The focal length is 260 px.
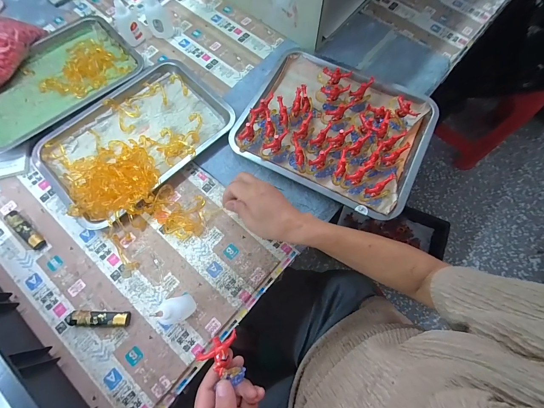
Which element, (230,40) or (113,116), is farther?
(230,40)

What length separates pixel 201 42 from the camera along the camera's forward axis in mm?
545

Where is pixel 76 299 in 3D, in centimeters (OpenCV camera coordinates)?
(-28.5, 13.9, 38.1)

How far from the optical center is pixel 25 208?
42.5 centimetres

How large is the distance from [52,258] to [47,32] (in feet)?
1.530

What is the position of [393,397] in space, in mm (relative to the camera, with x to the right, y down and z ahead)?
(106, 168, 227)

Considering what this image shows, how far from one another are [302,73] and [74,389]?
2.023 feet

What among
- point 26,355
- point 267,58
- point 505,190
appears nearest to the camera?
point 26,355

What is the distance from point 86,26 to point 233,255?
22.42 inches

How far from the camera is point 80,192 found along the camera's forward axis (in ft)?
1.314

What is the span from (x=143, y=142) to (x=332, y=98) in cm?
33.8

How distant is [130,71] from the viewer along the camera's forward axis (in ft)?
1.677

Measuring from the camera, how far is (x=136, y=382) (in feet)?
1.143

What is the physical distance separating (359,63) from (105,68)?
494 millimetres

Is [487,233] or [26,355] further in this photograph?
[487,233]

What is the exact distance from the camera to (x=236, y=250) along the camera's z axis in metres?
0.407

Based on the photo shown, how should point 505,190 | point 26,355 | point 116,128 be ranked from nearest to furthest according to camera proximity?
point 26,355 → point 116,128 → point 505,190

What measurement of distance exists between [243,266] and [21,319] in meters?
0.318

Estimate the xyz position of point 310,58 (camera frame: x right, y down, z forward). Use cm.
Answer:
(7.3, -28.1, 50.5)

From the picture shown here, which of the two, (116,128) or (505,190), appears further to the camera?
(505,190)

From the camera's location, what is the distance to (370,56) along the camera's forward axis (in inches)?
20.83

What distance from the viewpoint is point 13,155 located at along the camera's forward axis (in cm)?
44.2

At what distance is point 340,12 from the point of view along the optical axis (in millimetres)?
565
